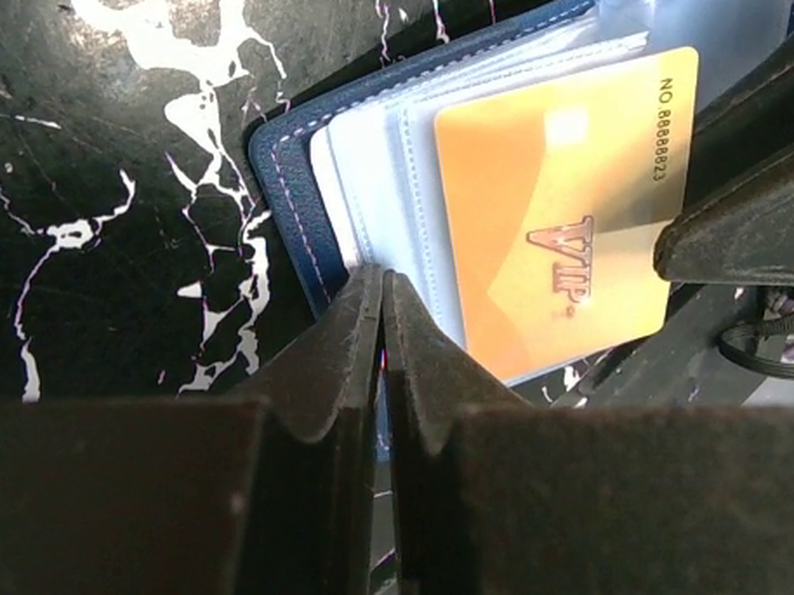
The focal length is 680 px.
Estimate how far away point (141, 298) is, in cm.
12.1
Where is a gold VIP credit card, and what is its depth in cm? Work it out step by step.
Location: (567, 214)
Edge pixels: (450, 236), (679, 203)
Size in pixels = sqrt((679 - 450)**2 + (236 - 203)**2) = 231 px
Physical size ~ 5.0 cm
Distance = focal length * physical size / size in pixels = 680 * 5.0 / 231 = 14.7 cm
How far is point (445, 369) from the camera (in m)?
0.09
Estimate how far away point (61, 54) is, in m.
0.10
